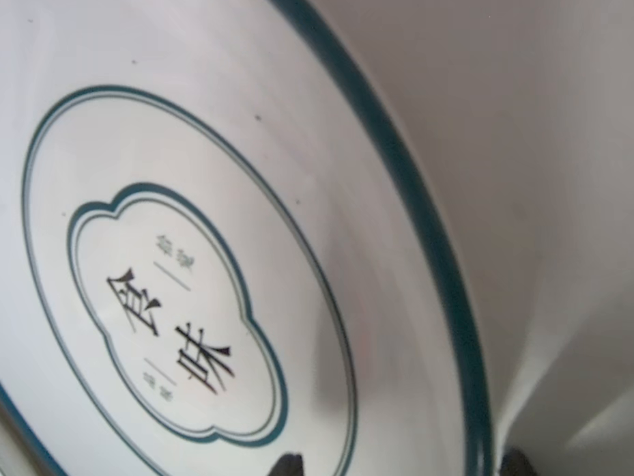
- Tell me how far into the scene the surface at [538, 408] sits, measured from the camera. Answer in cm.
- 8.3 cm
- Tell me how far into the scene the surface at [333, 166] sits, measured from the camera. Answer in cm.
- 8.7 cm
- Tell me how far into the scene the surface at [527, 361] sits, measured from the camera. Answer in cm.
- 8.1 cm
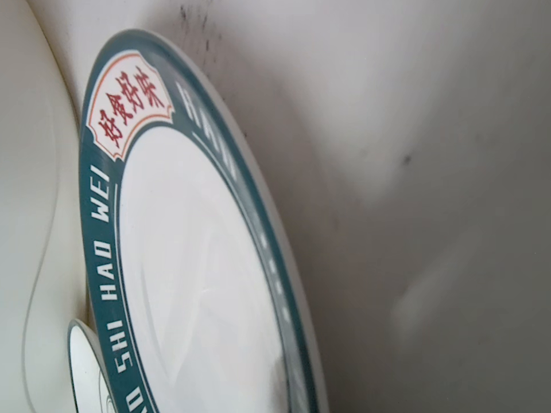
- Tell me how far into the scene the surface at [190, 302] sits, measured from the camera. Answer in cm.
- 14.3 cm
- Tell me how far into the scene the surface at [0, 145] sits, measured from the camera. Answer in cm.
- 21.1 cm
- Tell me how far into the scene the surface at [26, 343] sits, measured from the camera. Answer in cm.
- 27.7 cm
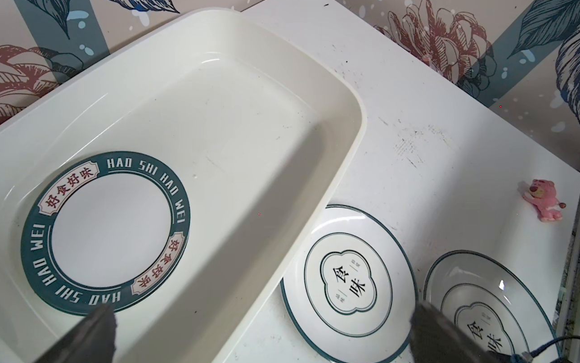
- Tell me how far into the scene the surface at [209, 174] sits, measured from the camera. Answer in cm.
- 43.1 cm
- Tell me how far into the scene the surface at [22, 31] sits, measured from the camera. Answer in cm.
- 33.3 cm
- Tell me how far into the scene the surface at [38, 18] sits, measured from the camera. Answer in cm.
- 33.8 cm
